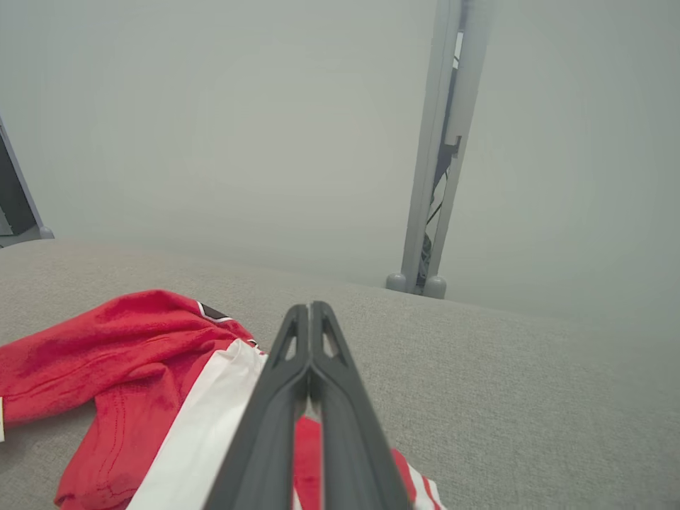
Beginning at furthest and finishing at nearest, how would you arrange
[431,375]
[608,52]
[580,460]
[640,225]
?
1. [640,225]
2. [608,52]
3. [431,375]
4. [580,460]

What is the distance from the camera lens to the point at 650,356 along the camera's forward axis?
0.35 meters

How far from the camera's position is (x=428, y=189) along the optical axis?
64.6cm

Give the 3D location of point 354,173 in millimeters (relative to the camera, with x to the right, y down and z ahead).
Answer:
(24, -147, 657)

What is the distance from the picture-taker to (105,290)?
0.39m

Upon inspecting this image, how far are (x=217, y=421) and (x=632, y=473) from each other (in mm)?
269

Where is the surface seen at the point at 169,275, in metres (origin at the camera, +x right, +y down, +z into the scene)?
(-0.222, 0.026, 0.433)

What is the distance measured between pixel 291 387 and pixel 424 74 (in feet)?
1.96

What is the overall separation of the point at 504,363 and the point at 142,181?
2.584 feet

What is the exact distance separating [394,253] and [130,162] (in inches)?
23.93

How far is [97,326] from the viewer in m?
0.23

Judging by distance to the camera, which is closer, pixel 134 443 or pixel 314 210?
pixel 134 443

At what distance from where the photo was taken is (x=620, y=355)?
34.8 centimetres

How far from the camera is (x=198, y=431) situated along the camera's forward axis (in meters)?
0.18

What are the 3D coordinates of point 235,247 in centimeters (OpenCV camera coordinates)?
(-24.1, -1.7, 78.5)

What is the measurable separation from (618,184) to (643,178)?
3.2cm

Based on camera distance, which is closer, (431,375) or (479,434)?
(479,434)

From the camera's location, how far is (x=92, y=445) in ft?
0.63

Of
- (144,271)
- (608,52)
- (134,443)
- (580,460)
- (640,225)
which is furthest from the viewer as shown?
(640,225)

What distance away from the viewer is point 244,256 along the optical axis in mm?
789

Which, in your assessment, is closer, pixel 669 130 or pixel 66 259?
pixel 66 259

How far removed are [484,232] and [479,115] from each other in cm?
19.6

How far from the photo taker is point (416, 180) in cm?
64.1
